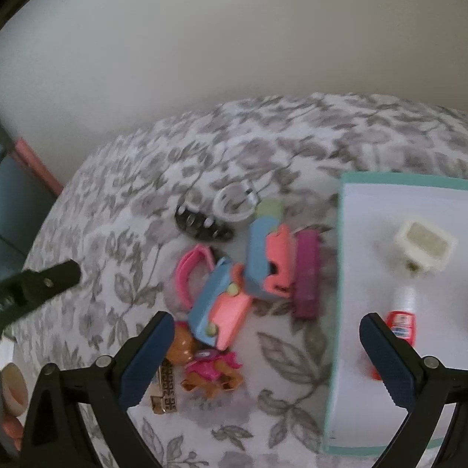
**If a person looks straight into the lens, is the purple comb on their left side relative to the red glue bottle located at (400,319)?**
no

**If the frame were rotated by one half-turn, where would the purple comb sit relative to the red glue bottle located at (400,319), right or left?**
right

